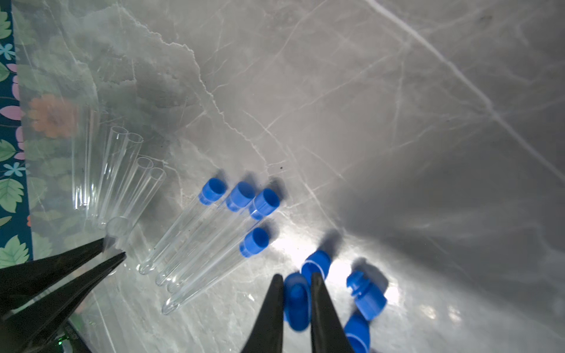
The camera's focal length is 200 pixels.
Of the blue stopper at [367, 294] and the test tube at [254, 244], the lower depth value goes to the blue stopper.
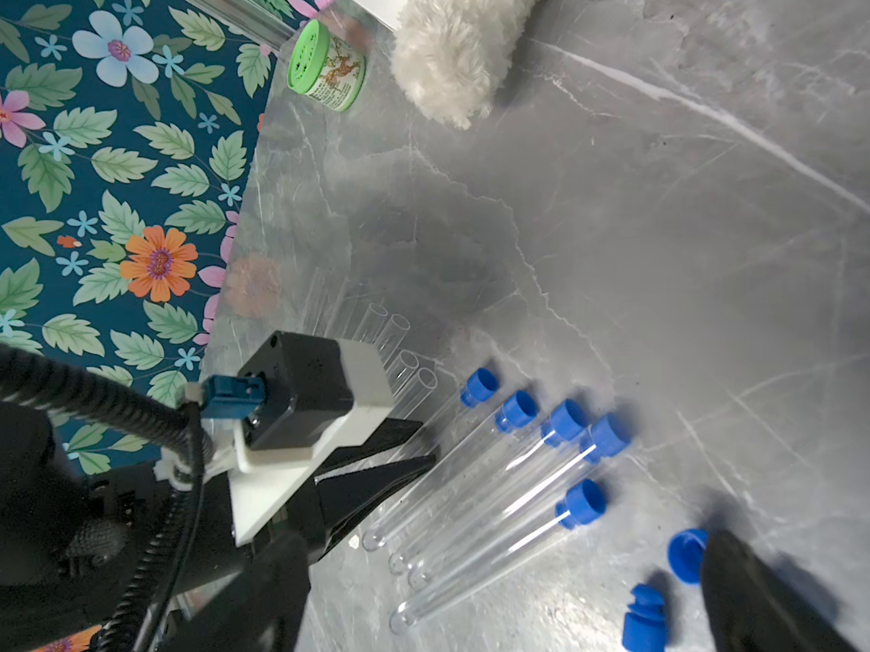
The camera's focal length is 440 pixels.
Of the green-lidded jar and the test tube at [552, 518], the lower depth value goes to the test tube.
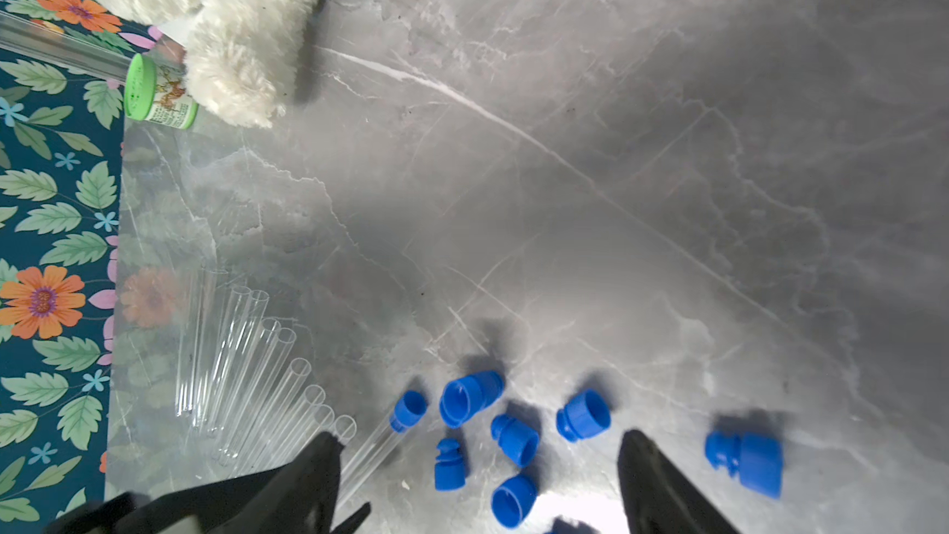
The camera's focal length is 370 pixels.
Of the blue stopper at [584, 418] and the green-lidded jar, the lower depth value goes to the blue stopper.
